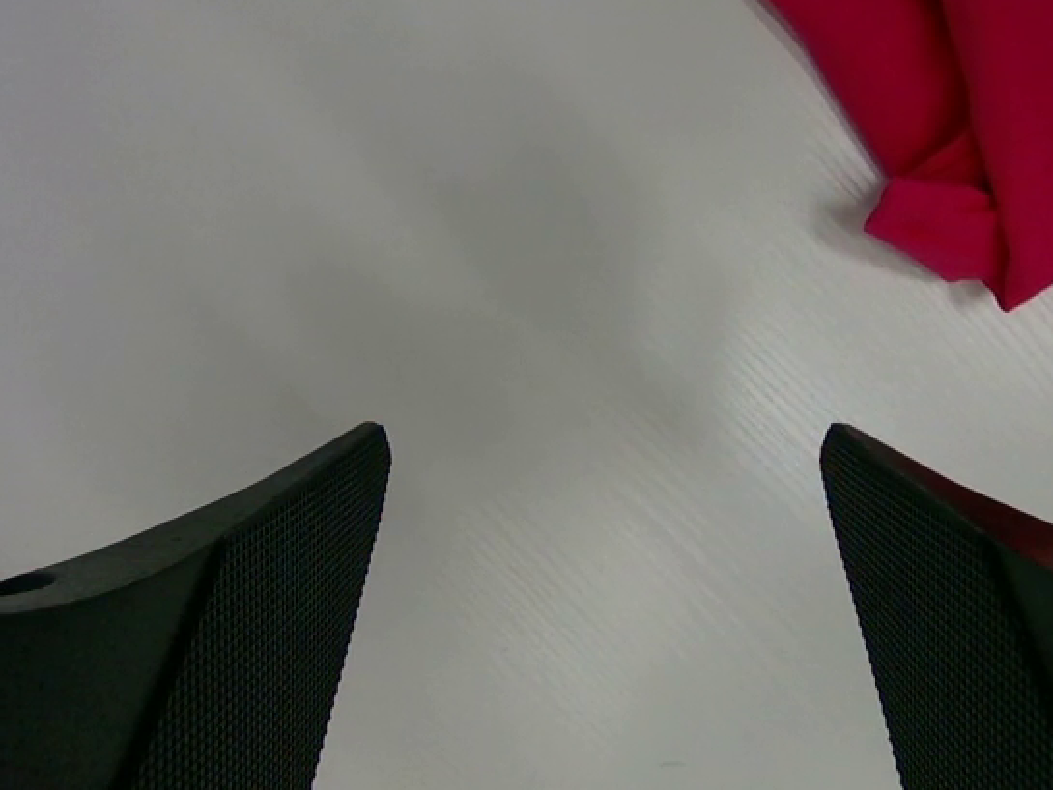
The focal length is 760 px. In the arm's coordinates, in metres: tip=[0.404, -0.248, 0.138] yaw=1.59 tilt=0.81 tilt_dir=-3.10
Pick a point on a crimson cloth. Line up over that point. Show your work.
Crimson cloth: pixel (1024, 45)
Spot straight below the gripper: (613, 381)
Gap right in the picture ≈ 0.122 m
Gap up in the picture ≈ 0.104 m
Picture right, in the arm's axes = (cos(yaw), sin(yaw)) = (cos(1.59), sin(1.59)) = (-0.019, 1.000)
Picture up, in the arm's axes = (-sin(yaw), cos(yaw)) = (-1.000, -0.019)
Move = gap right · picture right + gap up · picture up = 0.122 · (-0.019, 1.000) + 0.104 · (-1.000, -0.019) = (-0.106, 0.120) m
Goal = tip + move = (0.404, -0.248) + (-0.106, 0.120) = (0.298, -0.128) m
Length of the move = √((-0.106)² + 0.120²) = 0.160 m
Lined up before moving (within 0.02 m)? 0.160 ≥ 0.02, so no
